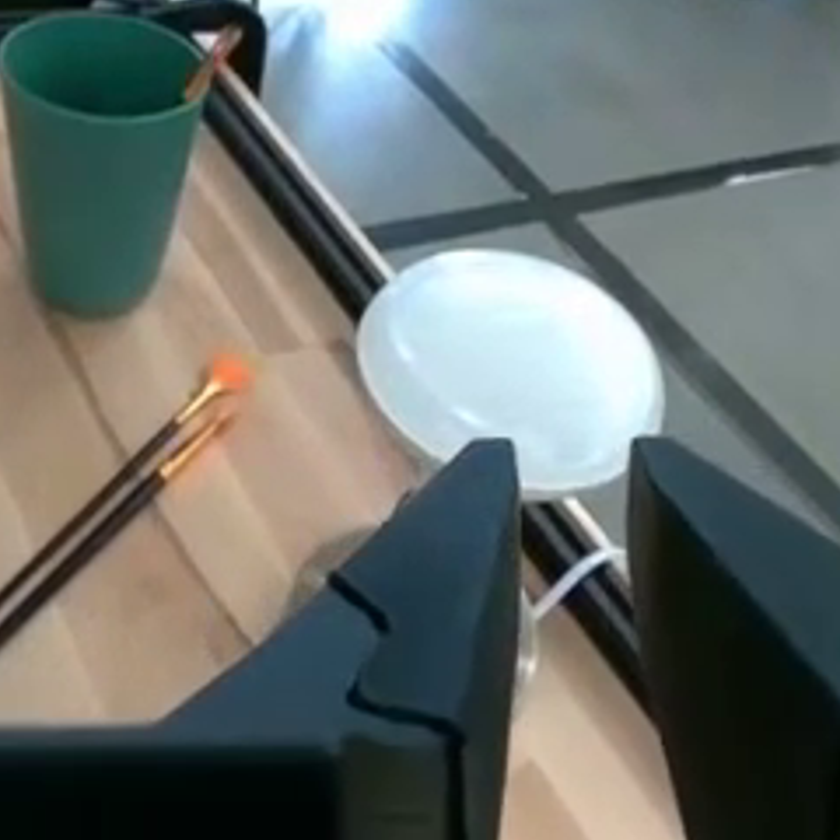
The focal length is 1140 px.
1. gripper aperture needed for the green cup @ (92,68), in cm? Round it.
7 cm
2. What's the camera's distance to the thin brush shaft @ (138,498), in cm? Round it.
47 cm
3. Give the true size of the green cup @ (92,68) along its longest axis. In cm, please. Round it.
14 cm
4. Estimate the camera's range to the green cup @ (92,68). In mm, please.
513 mm
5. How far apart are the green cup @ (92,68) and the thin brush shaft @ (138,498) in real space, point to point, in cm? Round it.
19 cm
